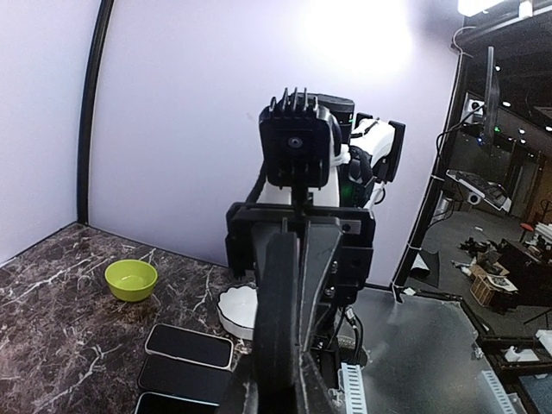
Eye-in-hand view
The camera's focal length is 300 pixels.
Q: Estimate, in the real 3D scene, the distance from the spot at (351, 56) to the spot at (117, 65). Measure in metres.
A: 0.649 metres.
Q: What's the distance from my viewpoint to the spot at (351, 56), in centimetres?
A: 64.6 centimetres.
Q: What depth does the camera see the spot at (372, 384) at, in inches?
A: 18.2 inches.
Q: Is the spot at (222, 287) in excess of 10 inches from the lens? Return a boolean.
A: True
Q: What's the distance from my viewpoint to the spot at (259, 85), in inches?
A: 27.4 inches.
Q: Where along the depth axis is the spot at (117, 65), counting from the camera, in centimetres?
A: 71.8 centimetres.
